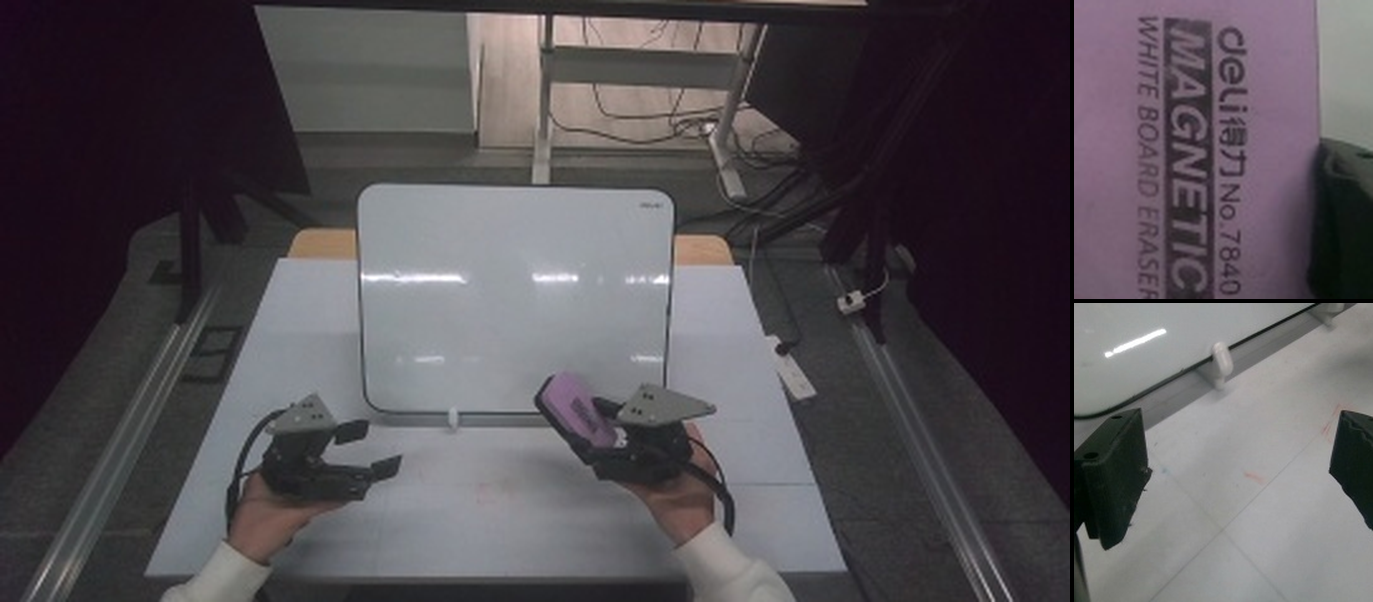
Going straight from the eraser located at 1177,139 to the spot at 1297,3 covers 31 millimetres.
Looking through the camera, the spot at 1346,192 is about 88 millimetres away.
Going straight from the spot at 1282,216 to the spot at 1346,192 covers 12 millimetres.
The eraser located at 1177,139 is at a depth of 89 millimetres.
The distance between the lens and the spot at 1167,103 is 89 millimetres.
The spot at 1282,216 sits 95 millimetres from the camera.
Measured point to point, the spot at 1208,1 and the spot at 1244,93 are 16 millimetres apart.
